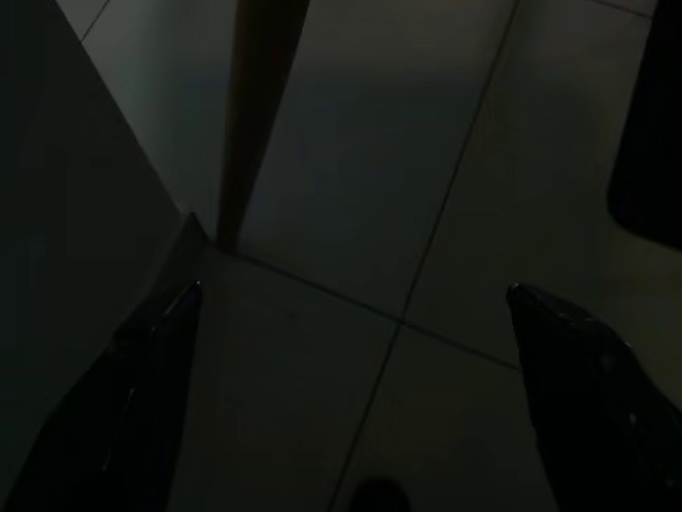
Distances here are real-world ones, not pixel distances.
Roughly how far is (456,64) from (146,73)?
465 millimetres

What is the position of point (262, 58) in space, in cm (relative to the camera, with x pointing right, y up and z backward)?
(-6.0, 15.0, -42.0)

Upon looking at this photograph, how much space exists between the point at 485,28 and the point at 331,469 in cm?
66.6

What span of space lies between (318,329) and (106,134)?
0.36 m

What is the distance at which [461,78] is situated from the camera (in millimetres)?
828

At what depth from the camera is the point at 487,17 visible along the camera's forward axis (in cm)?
85.7

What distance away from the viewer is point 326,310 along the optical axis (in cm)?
71.9

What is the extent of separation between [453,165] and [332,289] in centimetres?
24.6

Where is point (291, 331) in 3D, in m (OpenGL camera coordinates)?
(-0.062, -0.094, -0.710)

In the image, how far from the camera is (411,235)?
0.75m

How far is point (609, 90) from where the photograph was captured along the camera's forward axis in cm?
83.4

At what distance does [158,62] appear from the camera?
83.2cm

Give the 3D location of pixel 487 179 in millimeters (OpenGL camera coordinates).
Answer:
(202, 107, -784)

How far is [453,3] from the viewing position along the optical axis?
2.824ft

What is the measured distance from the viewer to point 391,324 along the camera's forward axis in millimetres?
717

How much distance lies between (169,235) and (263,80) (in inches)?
10.83

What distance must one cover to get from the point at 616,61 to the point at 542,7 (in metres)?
0.14

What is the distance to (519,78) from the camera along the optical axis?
2.729 feet
